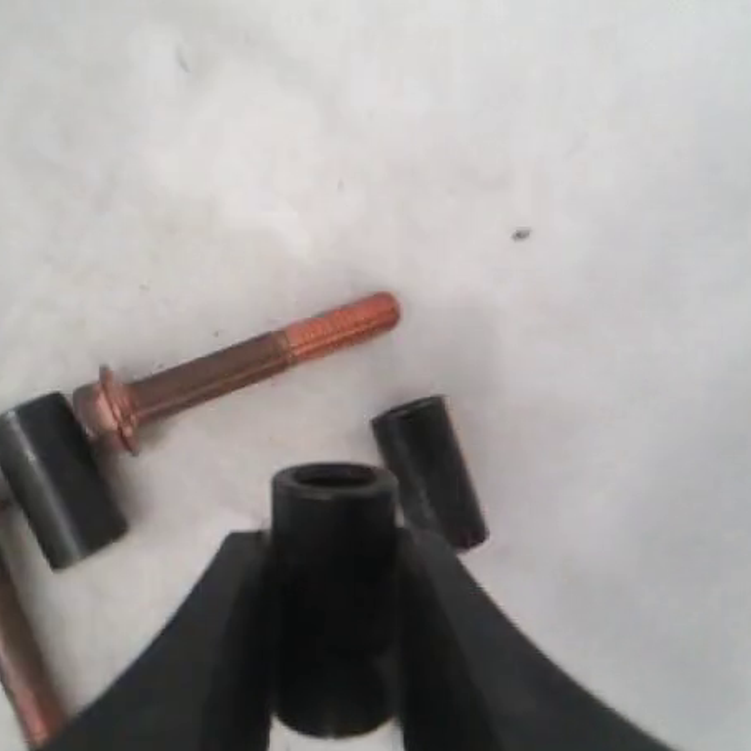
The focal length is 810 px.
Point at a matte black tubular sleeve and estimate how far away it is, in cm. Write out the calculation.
Position in the image: (331, 513)
Opposite edges: (334, 463), (334, 736)
Apparent size = 736 − 463 = 273 px
Physical size ≈ 3.6 cm
Distance from the camera = focal length × physical size / apparent size = 810 × 3.6 / 273 = 10.7 cm
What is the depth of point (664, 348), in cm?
20.2
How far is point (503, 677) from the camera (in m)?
0.078
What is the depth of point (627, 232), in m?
0.200
